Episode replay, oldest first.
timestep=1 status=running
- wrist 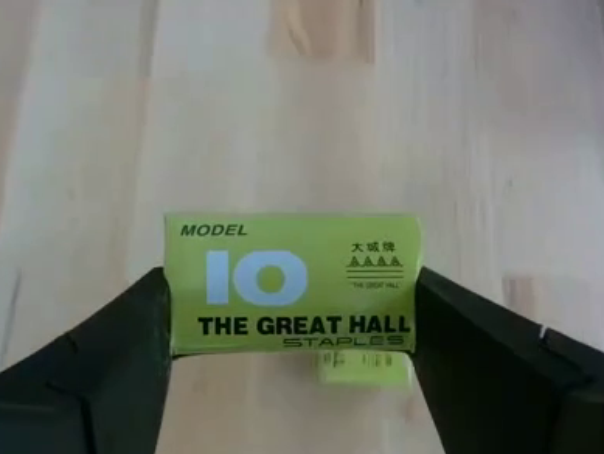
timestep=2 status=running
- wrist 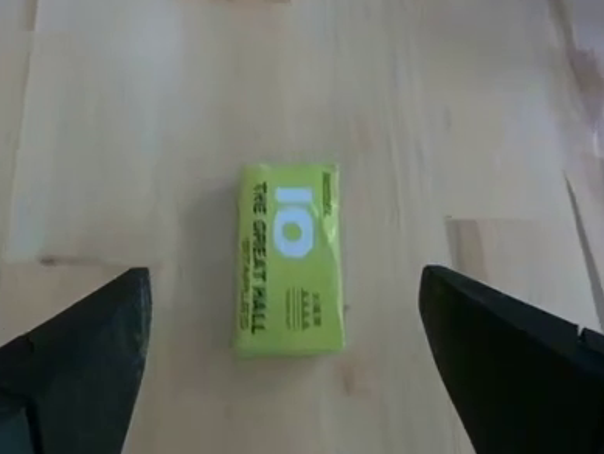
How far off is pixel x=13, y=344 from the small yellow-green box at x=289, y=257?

7.6 cm

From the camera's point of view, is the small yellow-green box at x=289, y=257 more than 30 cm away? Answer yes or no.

No

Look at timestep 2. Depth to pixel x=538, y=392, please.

8.1 cm

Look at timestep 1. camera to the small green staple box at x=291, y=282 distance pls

9.6 cm

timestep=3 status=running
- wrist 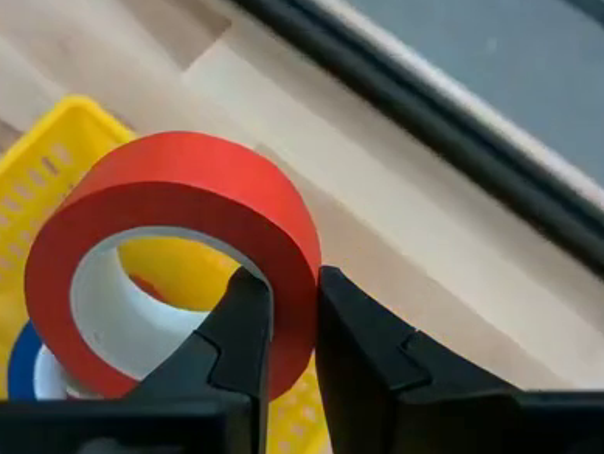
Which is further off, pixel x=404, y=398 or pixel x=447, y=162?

Pixel x=447, y=162

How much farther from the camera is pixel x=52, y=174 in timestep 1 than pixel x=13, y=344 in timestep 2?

10.2 cm

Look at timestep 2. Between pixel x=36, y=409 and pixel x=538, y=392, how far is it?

7.1 cm

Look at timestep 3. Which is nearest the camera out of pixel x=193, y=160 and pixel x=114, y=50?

Pixel x=193, y=160

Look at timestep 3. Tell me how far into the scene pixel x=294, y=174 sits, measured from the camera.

25.4 cm

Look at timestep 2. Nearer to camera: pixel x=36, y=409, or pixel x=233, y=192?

Pixel x=36, y=409

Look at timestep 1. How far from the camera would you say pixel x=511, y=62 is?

20.8 cm

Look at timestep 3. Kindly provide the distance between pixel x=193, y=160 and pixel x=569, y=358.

22.6 cm

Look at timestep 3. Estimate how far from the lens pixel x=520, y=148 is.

26.0 cm

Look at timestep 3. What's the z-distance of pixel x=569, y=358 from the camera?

25.4 cm

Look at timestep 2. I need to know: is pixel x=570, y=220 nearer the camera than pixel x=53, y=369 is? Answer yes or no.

No

